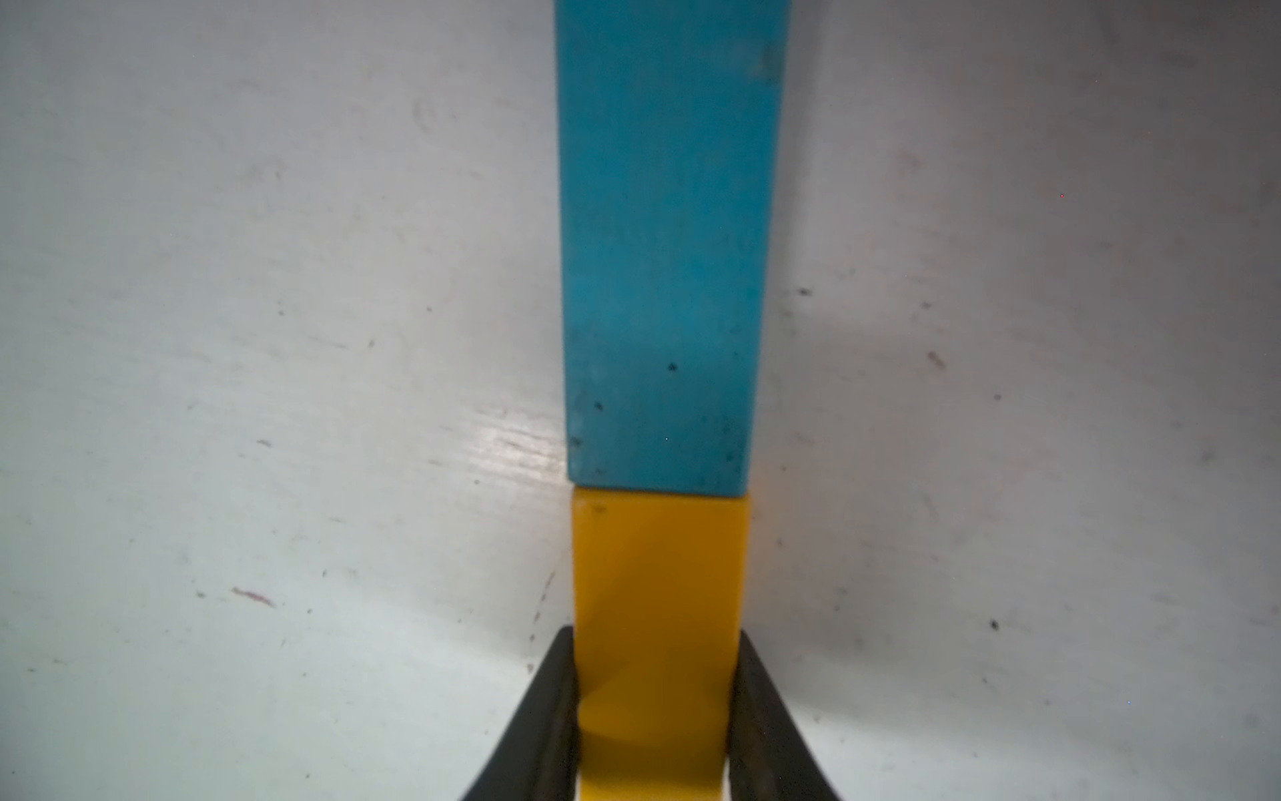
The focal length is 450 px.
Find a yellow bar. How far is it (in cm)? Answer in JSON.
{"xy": [660, 549], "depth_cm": 7.5}
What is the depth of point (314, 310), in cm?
8.2
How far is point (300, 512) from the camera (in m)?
0.09
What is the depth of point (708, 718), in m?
0.08
